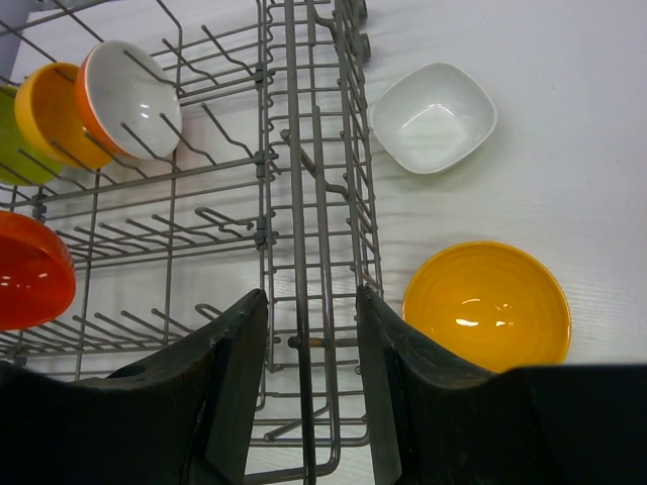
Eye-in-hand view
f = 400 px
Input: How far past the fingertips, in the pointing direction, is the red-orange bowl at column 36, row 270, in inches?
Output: That'd be 4.4in.
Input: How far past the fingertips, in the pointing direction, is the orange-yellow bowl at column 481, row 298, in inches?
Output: That'd be 4.0in.
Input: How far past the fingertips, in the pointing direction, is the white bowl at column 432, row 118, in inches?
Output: That'd be 10.6in.
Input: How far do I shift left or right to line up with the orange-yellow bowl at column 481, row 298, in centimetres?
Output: Something like 13.9cm to the right.
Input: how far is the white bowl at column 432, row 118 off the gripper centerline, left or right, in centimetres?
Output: Roughly 11.3cm to the right.
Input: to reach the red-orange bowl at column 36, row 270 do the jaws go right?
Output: nope
